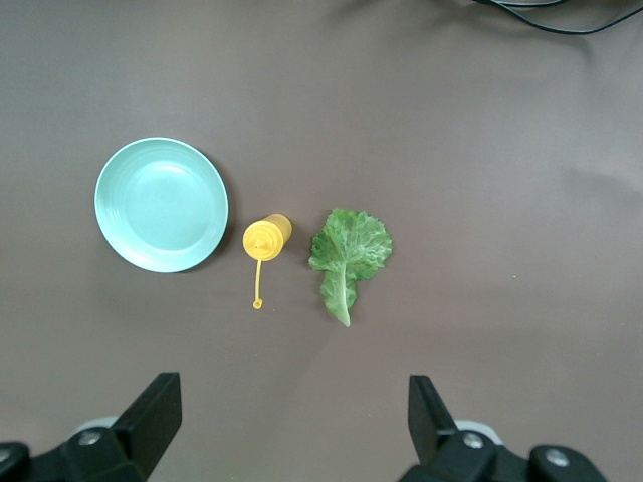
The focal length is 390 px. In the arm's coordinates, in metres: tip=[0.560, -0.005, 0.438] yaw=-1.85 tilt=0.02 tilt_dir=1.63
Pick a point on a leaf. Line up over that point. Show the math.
Leaf: at (352, 248)
Spot straight below the gripper: (320, 246)
Error right in the picture ≈ 0.047 m
Error up in the picture ≈ -0.002 m
Picture right, in the arm's axes = (cos(yaw), sin(yaw)) = (cos(-1.85), sin(-1.85)) = (-0.276, -0.961)
Picture up, in the arm's axes = (-sin(yaw), cos(yaw)) = (0.961, -0.276)
Move = error right * picture right + error up * picture up = 0.047 * (-0.276, -0.961) + (-0.002) * (0.961, -0.276) = (-0.015, -0.045) m
New position = tip + move = (0.560, -0.005) + (-0.015, -0.045) = (0.545, -0.050) m
Length of the move = sqrt((-0.015)^2 + (-0.045)^2) = 0.047 m
Lined up before the move (within 0.02 m)? 0.047 >= 0.02, so no
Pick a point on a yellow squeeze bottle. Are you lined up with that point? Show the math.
Yellow squeeze bottle: at (266, 236)
Spot straight below the gripper: (320, 246)
Error right in the picture ≈ -0.059 m
Error up in the picture ≈ 0.032 m
Picture right, in the arm's axes = (cos(yaw), sin(yaw)) = (cos(-1.85), sin(-1.85)) = (-0.276, -0.961)
Picture up, in the arm's axes = (-sin(yaw), cos(yaw)) = (0.961, -0.276)
Move = error right * picture right + error up * picture up = -0.059 * (-0.276, -0.961) + 0.032 * (0.961, -0.276) = (0.047, 0.048) m
New position = tip + move = (0.560, -0.005) + (0.047, 0.048) = (0.607, 0.043) m
Length of the move = sqrt(0.047^2 + 0.048^2) = 0.067 m
Lined up (within 0.02 m)? 0.067 >= 0.02, so no
